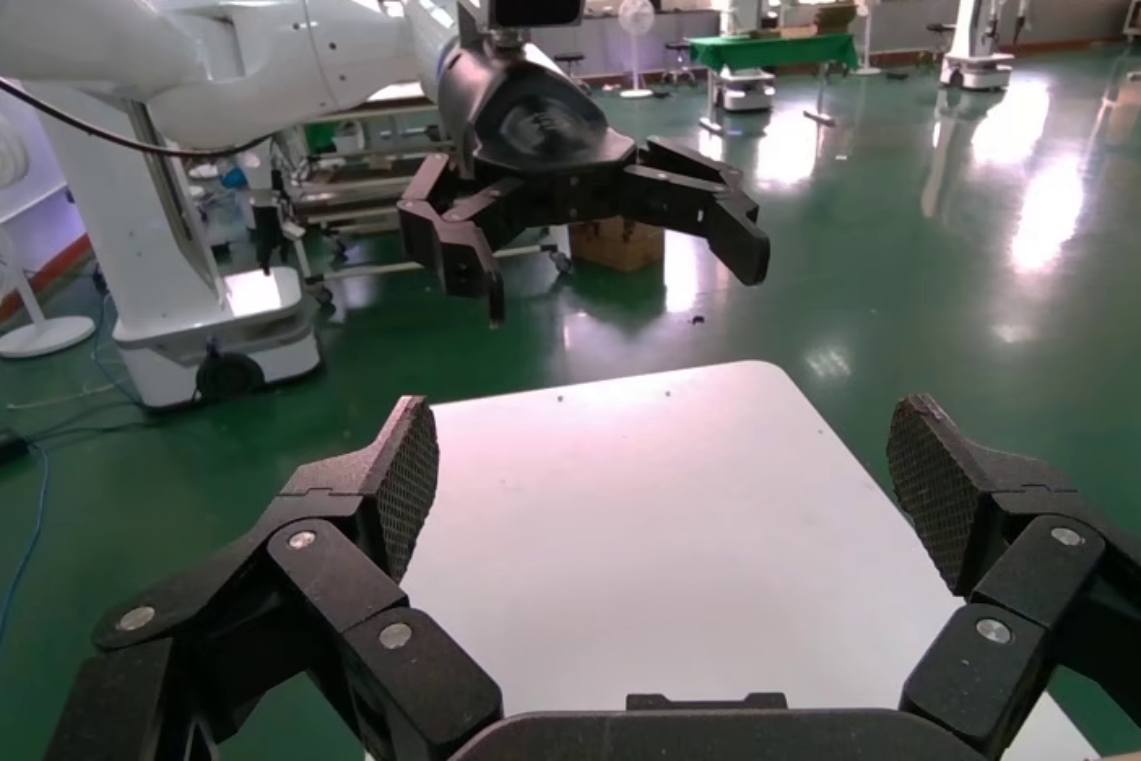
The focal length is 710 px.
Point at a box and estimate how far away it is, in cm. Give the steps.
Location: (616, 241)
Edge pixels: (571, 244), (663, 244)
Span in the image = 663 - 571 = 92 px
True span ~ 40.8 cm
Depth = focal length * true span / span in the image = 710 * 40.8 / 92 = 314.9 cm
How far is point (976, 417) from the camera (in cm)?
202.9
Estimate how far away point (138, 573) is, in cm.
162.4
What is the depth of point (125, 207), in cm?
191.2
